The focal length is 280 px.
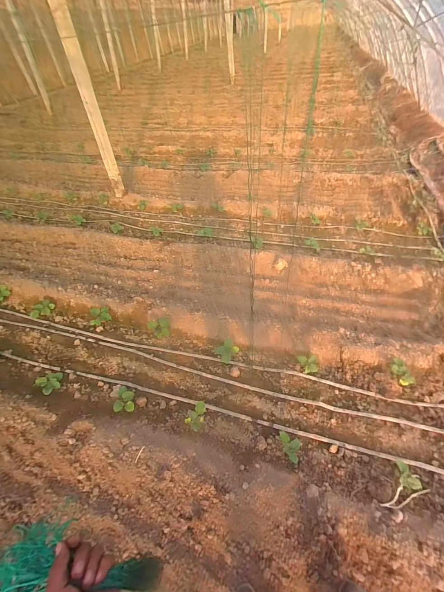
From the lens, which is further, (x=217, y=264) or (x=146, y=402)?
(x=217, y=264)

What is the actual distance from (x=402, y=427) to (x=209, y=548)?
1.19m

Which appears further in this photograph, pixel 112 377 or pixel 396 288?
pixel 396 288

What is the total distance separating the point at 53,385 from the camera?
6.339ft

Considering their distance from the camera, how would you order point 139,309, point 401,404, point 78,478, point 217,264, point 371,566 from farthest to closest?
1. point 217,264
2. point 139,309
3. point 401,404
4. point 78,478
5. point 371,566

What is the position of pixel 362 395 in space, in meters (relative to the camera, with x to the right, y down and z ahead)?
(0.861, 0.611, 1.692)

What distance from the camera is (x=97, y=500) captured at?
1.44 m

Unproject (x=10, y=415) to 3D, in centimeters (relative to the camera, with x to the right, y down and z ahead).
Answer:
(-140.2, 79.2, 182.6)

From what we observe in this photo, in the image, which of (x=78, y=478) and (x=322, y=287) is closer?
(x=78, y=478)

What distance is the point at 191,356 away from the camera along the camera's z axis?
2.01m

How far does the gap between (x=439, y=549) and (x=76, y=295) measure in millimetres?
2663

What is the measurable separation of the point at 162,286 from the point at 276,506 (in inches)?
70.81

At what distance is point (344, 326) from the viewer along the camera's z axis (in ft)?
6.86

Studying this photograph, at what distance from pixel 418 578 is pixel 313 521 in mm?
408

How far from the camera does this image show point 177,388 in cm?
182.3

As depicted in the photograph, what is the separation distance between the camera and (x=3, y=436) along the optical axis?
180.3 cm

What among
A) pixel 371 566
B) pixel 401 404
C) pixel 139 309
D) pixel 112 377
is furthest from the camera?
pixel 139 309

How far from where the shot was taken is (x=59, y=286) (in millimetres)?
2505

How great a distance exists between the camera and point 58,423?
1.74 m

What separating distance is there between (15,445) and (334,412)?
6.292ft

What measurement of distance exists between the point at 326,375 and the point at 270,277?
0.99 m

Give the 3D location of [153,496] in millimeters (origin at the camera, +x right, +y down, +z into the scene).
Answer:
(-349, 1019, 1398)

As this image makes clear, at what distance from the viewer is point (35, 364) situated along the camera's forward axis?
6.761 ft
